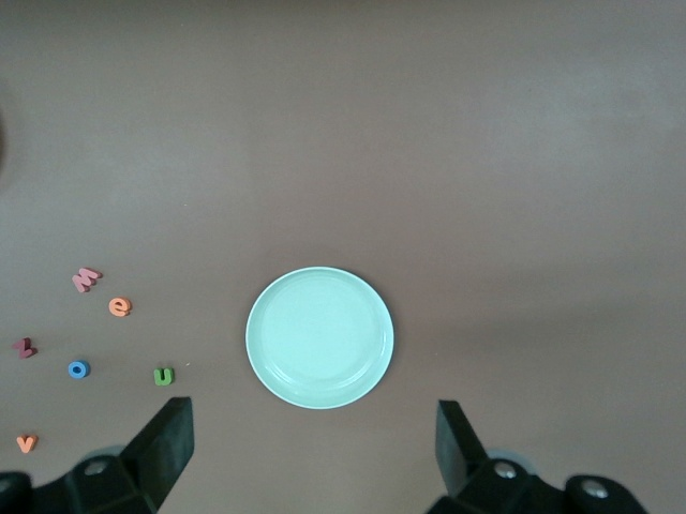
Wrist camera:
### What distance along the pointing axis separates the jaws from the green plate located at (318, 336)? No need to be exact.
40 cm

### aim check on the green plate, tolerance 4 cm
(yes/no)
no

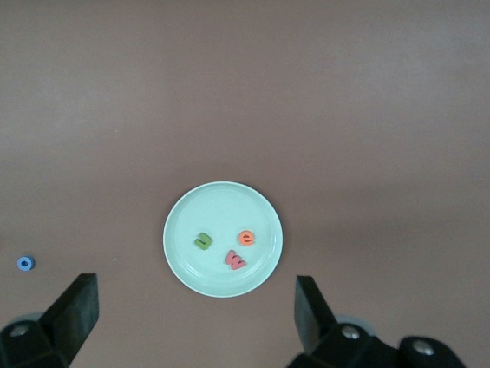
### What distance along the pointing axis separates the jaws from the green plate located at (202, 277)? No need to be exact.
39 cm

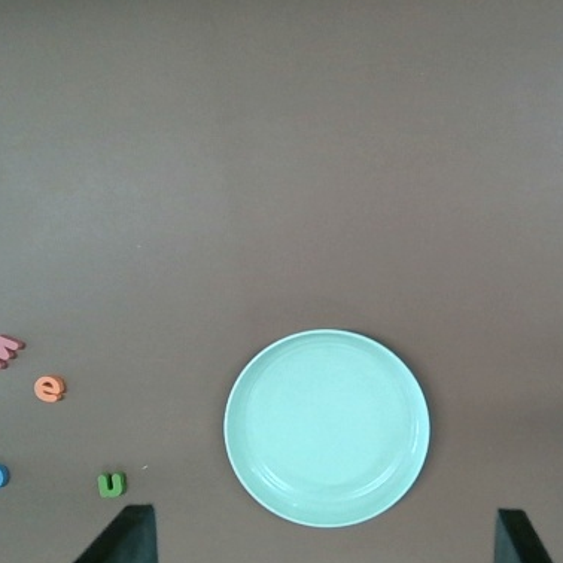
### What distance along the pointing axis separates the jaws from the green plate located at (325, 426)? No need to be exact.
40 cm

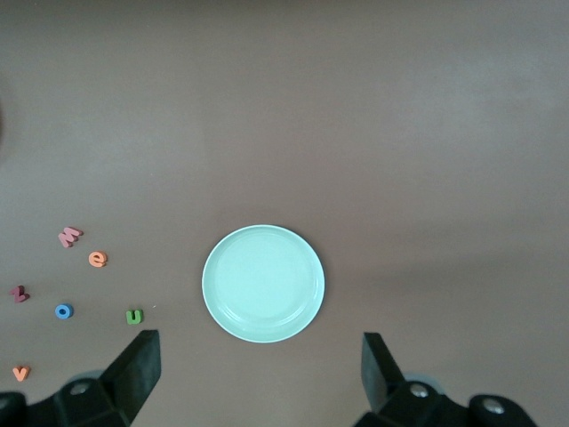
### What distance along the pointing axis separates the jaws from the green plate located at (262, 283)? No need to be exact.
40 cm

